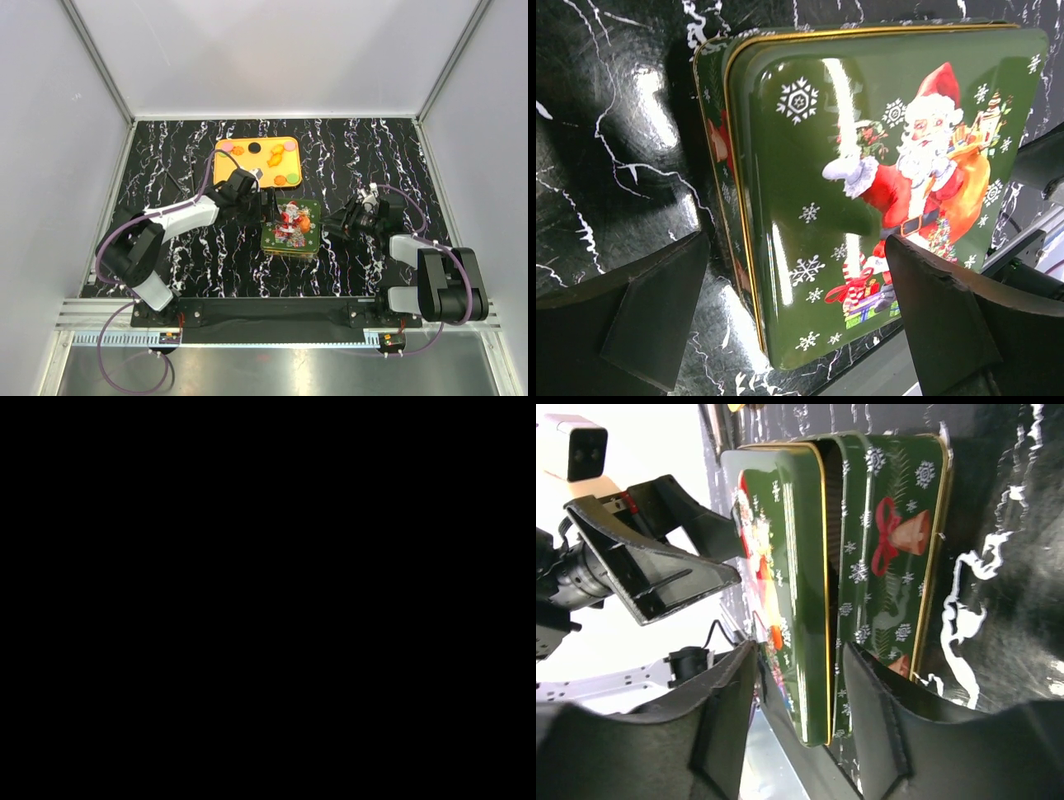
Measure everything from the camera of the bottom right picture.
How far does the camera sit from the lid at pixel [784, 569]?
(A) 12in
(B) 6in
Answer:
B
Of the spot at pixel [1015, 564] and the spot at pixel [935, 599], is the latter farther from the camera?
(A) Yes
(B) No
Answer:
A
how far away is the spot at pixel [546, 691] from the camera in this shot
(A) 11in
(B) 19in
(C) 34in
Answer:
B
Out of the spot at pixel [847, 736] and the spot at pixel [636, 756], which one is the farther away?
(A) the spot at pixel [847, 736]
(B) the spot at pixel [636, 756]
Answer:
A
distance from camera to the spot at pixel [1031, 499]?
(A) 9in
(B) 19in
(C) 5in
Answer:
C
